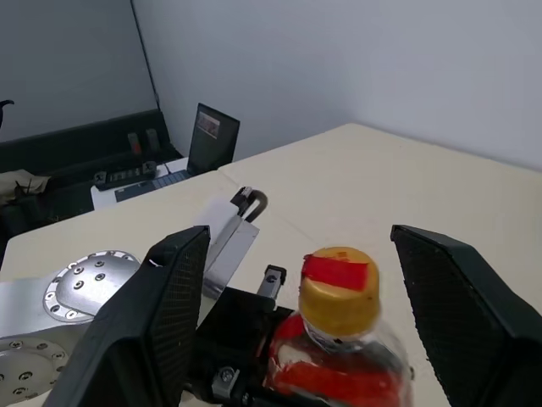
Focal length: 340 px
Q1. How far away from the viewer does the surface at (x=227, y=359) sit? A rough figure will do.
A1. The camera is 6 inches from the surface at (x=227, y=359).

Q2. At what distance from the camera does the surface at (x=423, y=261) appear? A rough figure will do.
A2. Depth: 3 inches.

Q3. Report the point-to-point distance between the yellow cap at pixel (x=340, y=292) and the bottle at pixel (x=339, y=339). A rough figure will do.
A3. I get 1 inch.

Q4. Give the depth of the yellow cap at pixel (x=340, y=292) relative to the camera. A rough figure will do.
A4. Maybe 4 inches.

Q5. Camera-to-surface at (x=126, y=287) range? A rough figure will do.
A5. About 3 inches from the camera.

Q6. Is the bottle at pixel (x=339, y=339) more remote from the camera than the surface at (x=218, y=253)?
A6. No.

